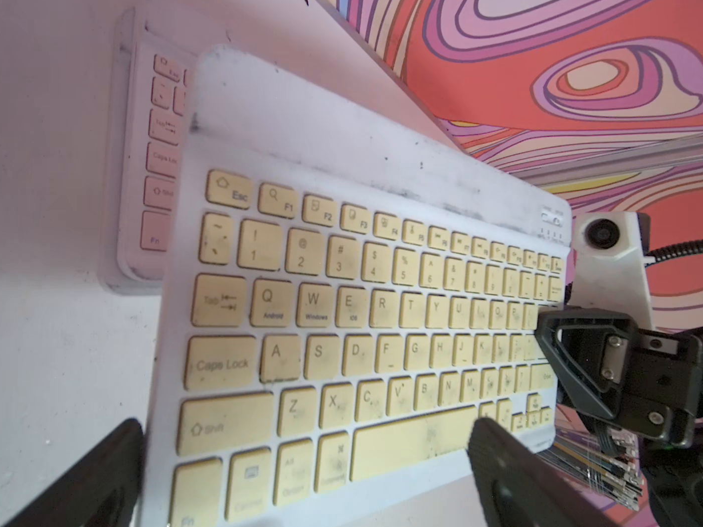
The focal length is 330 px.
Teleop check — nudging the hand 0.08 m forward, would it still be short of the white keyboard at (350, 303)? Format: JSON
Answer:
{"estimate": false}
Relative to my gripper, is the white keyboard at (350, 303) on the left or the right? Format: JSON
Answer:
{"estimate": "right"}
